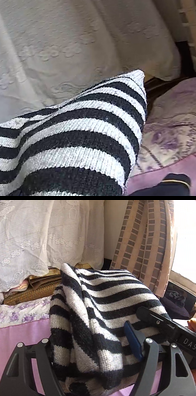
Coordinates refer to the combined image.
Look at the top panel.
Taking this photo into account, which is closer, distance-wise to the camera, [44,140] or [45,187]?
[45,187]

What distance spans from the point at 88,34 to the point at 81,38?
0.084 ft

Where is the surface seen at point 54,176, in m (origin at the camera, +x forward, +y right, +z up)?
(0.095, -0.020, -0.037)

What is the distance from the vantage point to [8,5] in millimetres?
521

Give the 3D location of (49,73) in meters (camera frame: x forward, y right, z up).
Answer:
(0.553, -0.124, 0.065)

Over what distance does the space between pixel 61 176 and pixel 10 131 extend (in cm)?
13.3

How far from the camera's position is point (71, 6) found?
0.57 meters

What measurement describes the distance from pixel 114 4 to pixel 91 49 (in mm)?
170

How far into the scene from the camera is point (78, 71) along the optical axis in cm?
57.3

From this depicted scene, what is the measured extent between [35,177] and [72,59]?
49.0cm

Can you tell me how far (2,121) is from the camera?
0.54 m

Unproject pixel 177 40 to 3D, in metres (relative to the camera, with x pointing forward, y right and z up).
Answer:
(0.634, 0.251, 0.188)

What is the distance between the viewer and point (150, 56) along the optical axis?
0.64 meters

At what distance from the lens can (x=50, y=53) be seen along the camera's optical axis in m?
0.55

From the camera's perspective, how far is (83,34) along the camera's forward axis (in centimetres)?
57.7

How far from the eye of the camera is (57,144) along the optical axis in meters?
0.11

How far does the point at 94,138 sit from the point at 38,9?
52.4 cm

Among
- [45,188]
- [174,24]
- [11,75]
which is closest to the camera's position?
[45,188]

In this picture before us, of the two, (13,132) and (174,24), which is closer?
(13,132)

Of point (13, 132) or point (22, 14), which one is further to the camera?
point (22, 14)

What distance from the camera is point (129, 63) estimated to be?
63.9 centimetres

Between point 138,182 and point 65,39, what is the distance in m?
0.40

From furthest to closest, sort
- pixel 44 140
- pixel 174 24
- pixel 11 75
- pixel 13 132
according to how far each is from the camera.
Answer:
1. pixel 174 24
2. pixel 11 75
3. pixel 13 132
4. pixel 44 140
